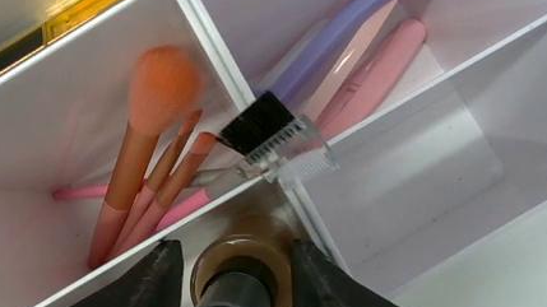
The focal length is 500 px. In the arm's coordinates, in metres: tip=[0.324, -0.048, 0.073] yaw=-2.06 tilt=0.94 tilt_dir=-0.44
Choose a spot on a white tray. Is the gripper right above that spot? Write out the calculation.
White tray: pixel (203, 31)
Where the gripper would land: (235, 251)
Gap right in the picture ~ -0.005 m
Gap up in the picture ~ 0.055 m
Picture right, in the arm's axes = (cos(yaw), sin(yaw)) = (cos(-2.06), sin(-2.06)) = (-0.470, -0.883)
Picture up, in the arm's axes = (-sin(yaw), cos(yaw)) = (0.883, -0.470)
Move = gap right * picture right + gap up * picture up = -0.005 * (-0.470, -0.883) + 0.055 * (0.883, -0.470) = (0.051, -0.021) m
Target = tip + move = (0.324, -0.048) + (0.051, -0.021) = (0.375, -0.069) m
Length of the move = sqrt(0.051**2 + (-0.021)**2) = 0.055 m
Lined up (within 0.02 m)? 0.055 >= 0.02, so no
